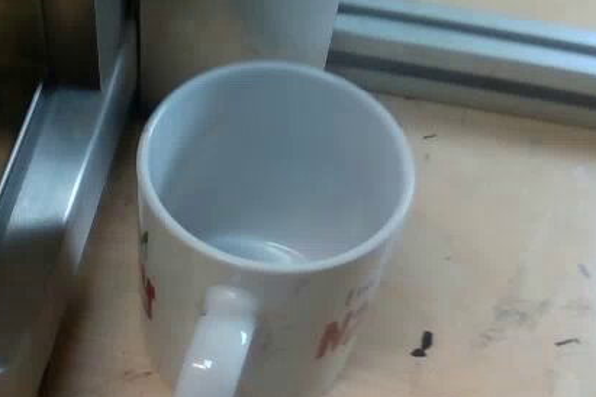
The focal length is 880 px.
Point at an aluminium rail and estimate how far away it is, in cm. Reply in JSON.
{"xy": [490, 51], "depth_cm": 38.8}
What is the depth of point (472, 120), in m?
0.408
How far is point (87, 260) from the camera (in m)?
0.357
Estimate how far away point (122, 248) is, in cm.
36.1
